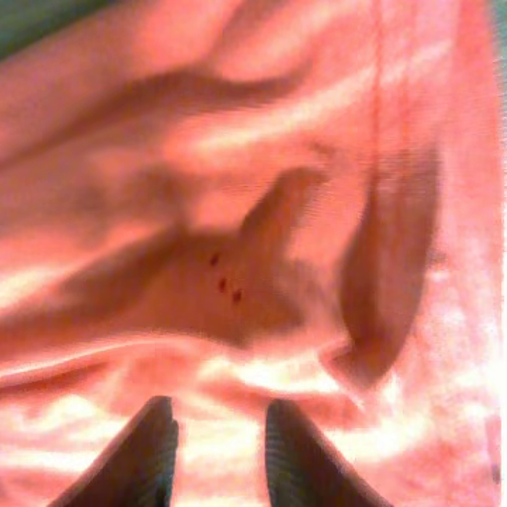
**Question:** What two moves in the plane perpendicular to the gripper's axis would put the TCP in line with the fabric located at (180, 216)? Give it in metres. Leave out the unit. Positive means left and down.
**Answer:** 0.010, -0.029

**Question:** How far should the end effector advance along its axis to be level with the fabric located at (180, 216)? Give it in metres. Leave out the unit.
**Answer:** 0.044

